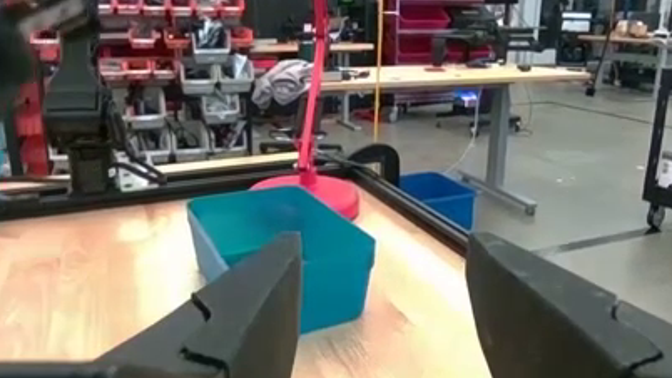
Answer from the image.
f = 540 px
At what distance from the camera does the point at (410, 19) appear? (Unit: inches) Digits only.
138.4
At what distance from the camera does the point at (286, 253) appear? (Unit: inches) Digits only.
3.7
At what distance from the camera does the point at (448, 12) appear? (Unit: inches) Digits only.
141.4
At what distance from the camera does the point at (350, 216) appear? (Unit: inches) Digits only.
26.6
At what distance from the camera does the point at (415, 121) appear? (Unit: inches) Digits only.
183.9
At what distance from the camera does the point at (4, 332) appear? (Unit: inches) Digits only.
17.5
